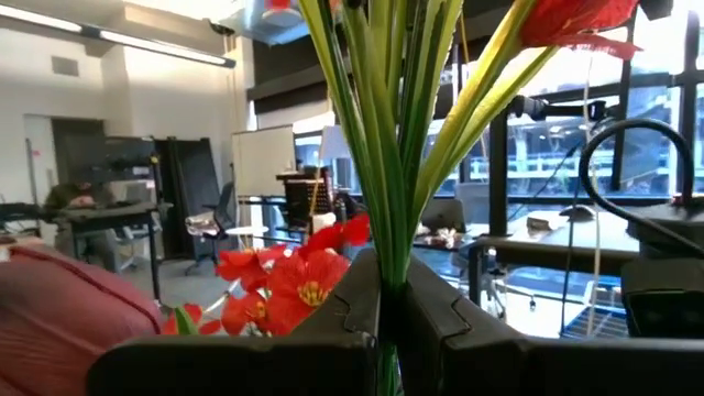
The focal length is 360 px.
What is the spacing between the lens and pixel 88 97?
13.646 feet

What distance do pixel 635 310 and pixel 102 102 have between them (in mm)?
5317

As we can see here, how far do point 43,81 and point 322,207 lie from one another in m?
3.794

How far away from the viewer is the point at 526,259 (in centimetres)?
87.1

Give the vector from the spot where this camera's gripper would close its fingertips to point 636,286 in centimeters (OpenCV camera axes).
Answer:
(19.5, 4.3, 14.7)

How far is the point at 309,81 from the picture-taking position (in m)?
4.132

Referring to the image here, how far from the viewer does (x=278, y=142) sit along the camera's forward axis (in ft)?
12.669

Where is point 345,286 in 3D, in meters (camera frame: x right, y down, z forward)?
(-0.002, 0.018, 0.078)

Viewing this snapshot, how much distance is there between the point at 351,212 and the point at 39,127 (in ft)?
11.985

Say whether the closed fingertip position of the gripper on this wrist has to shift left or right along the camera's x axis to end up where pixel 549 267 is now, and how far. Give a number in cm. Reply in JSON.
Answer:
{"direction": "right", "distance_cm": 45.1}

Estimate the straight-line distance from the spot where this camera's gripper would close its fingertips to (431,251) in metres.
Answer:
1.889

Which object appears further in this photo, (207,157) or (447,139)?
(207,157)

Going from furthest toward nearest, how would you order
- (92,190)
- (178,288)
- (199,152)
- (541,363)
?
(199,152) → (178,288) → (92,190) → (541,363)

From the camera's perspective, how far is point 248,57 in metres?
4.576

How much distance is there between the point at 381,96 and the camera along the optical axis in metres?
0.084

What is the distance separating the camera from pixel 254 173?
4.070m

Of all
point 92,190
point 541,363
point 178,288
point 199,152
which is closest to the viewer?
point 541,363

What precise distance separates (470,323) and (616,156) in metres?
0.905

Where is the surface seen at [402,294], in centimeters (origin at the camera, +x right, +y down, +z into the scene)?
(1.1, 2.2, 8.3)

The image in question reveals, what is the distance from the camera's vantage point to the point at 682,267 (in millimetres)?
253

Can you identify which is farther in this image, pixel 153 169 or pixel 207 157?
pixel 207 157

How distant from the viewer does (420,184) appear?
0.089 m

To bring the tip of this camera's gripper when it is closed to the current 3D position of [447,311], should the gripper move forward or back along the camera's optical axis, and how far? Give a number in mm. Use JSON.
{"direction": "back", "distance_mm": 43}

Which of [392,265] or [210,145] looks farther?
[210,145]

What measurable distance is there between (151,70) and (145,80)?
0.137 m

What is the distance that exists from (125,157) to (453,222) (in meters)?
2.341

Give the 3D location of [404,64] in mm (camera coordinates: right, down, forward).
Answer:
(12, -32, 83)
